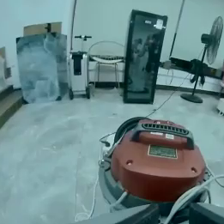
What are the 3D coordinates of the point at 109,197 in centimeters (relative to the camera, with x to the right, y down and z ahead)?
(-1.9, 18.2, 25.9)

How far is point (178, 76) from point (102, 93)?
1.472m

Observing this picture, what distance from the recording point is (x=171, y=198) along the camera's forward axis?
17.7 cm

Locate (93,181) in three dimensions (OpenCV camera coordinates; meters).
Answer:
(-0.124, 0.360, 0.673)

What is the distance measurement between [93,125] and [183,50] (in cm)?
231.5

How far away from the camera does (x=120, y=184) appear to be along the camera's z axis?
9.15 inches

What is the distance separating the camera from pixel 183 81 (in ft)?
7.636

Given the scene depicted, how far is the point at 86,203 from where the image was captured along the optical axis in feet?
1.827

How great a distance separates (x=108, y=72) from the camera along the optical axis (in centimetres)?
223.1

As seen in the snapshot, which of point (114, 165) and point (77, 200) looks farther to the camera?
point (77, 200)

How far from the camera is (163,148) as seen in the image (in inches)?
9.49

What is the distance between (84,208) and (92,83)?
1.972m

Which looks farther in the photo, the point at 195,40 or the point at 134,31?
the point at 195,40

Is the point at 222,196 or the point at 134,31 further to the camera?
the point at 134,31

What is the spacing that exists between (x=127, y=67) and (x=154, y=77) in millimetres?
339

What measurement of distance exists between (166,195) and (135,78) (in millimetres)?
1485

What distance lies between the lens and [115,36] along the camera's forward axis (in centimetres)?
218.4

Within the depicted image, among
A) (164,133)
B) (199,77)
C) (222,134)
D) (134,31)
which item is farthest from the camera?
(199,77)

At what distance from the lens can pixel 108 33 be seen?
2168 millimetres

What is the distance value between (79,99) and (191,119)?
141.3cm

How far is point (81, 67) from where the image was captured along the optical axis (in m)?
1.643

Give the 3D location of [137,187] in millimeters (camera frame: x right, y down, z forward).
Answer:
(35, 129, 199)

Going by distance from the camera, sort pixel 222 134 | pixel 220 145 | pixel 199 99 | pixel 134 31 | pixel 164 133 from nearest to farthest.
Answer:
pixel 164 133 → pixel 220 145 → pixel 222 134 → pixel 134 31 → pixel 199 99
